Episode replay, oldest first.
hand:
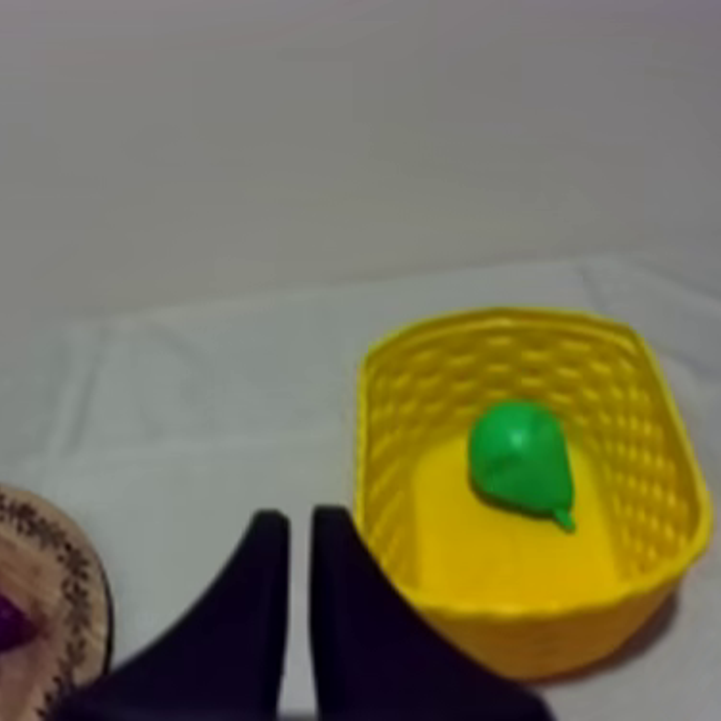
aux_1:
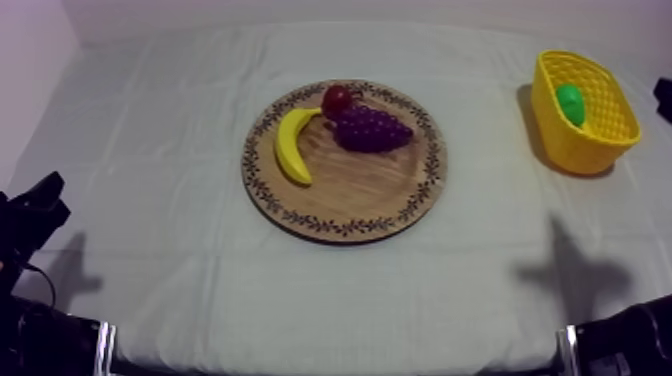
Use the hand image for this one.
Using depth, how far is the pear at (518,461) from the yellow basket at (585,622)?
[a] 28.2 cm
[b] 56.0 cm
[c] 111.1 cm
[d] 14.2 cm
d
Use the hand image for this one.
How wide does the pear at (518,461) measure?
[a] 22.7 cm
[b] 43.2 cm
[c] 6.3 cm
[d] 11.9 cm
c
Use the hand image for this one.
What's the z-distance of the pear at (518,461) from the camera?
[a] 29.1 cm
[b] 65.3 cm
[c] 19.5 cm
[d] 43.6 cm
d
